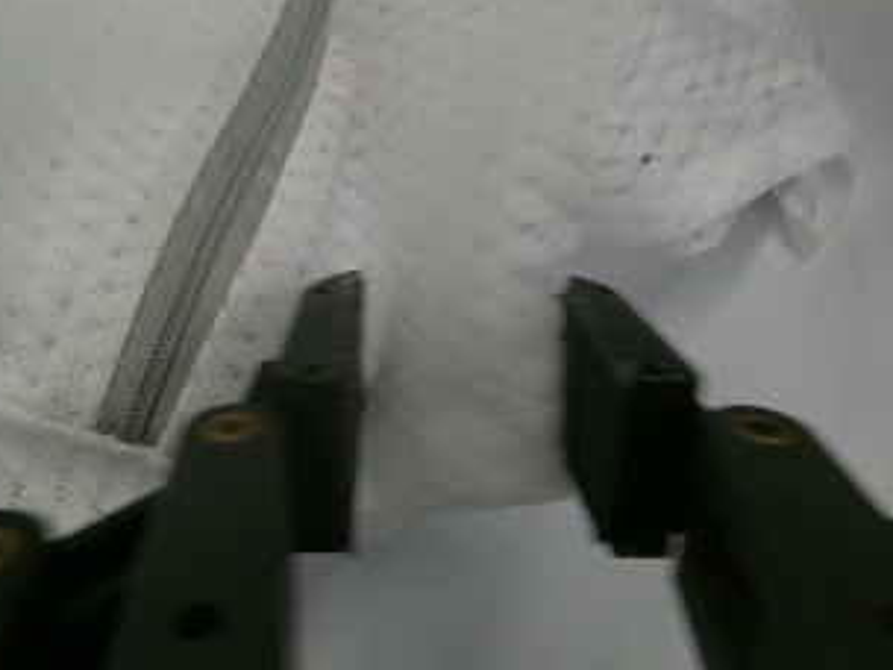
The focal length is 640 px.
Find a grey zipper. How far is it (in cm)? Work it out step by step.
Location: (233, 192)
Opposite edges: (193, 185), (262, 218)
Apparent span = √((262 − 193)² + (218 − 185)²) = 76 px
True span ≈ 1.6 cm
Depth = focal length × true span / apparent span = 640 × 1.6 / 76 = 13.5 cm
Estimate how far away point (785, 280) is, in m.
0.17
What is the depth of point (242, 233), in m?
0.13
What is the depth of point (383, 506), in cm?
11.4
